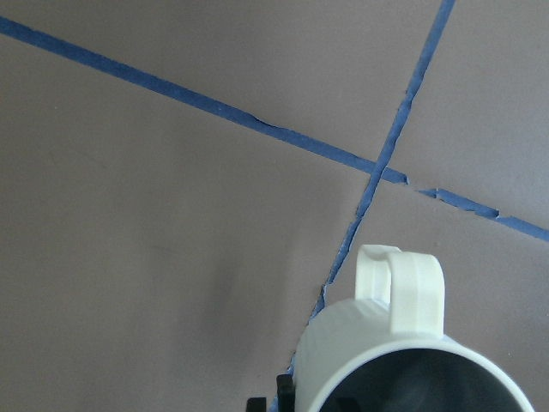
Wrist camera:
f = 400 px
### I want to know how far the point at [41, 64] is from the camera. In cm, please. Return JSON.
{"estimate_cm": 25.9}

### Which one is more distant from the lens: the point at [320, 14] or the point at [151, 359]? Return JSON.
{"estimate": "point at [151, 359]"}

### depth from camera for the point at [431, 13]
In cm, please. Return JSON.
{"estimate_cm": 29.6}

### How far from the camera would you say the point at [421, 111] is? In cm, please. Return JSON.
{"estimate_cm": 31.5}

